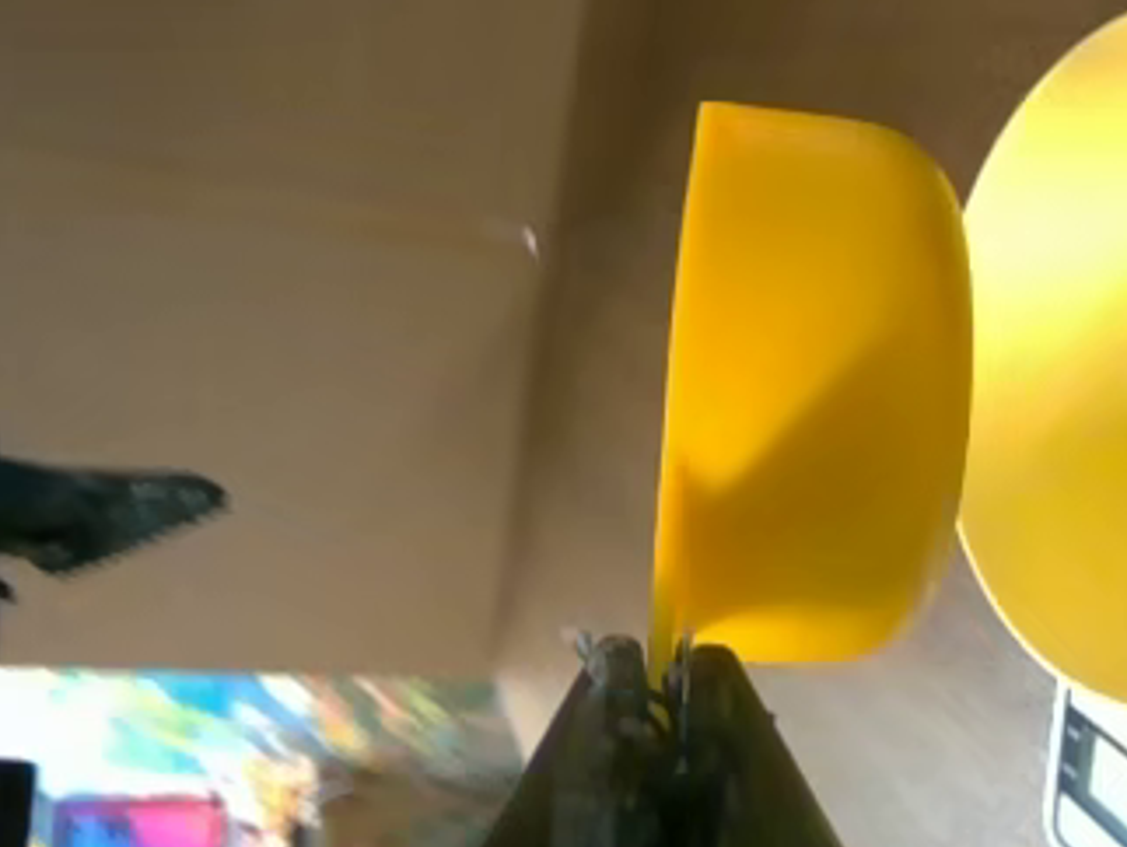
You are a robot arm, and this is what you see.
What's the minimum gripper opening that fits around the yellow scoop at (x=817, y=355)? Around 3.1cm
